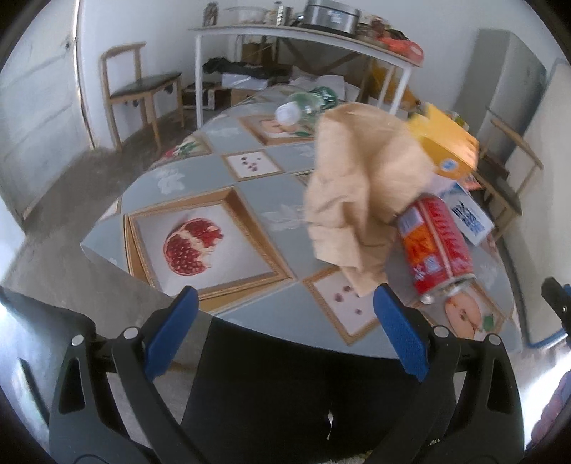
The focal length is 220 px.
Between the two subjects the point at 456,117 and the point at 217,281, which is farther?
the point at 456,117

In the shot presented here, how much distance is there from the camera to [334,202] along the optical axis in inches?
6.34

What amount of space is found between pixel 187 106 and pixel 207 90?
0.25 meters

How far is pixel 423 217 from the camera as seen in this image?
17.6 centimetres

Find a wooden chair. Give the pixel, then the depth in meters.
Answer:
(143, 85), 0.880 meters

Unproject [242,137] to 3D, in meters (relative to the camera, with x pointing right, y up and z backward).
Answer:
(-0.072, 0.145, -0.332)

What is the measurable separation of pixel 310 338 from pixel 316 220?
0.307 feet

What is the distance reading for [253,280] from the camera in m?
0.17

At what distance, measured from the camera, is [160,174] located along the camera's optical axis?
0.24m

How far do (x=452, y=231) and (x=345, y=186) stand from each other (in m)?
0.11

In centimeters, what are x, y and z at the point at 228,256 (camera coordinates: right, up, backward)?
(-5.0, -2.6, -18.5)

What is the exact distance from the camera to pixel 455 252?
144mm

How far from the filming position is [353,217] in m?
0.17

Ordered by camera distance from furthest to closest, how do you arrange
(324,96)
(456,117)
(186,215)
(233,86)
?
(456,117), (233,86), (324,96), (186,215)

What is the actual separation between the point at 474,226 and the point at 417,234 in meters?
0.16

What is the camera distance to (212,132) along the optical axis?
0.33 metres

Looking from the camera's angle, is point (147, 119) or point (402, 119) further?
point (402, 119)

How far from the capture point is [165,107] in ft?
4.66
